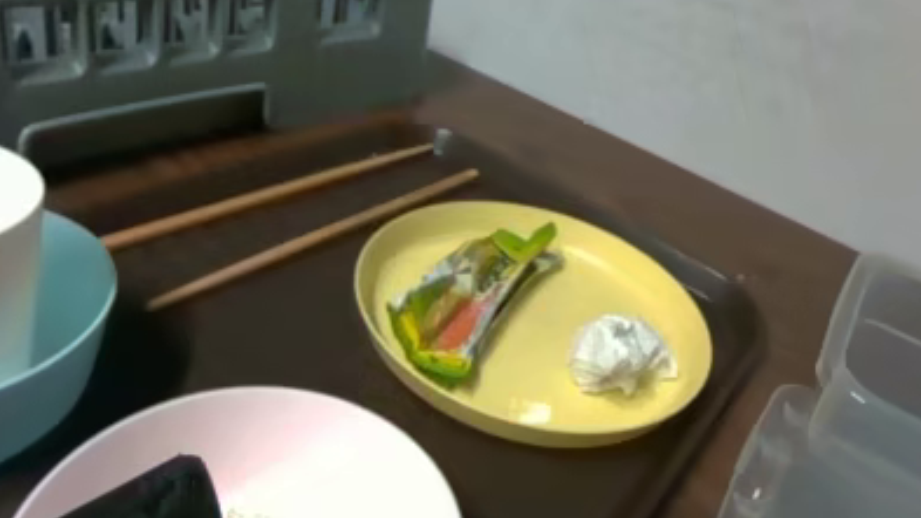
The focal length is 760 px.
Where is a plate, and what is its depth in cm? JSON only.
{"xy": [523, 401], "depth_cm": 34.8}
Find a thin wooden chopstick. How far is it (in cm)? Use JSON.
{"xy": [319, 235], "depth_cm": 41.0}
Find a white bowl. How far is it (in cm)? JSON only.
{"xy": [315, 465], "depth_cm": 25.6}
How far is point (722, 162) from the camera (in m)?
0.633
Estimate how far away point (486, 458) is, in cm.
31.5
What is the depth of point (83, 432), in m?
0.274
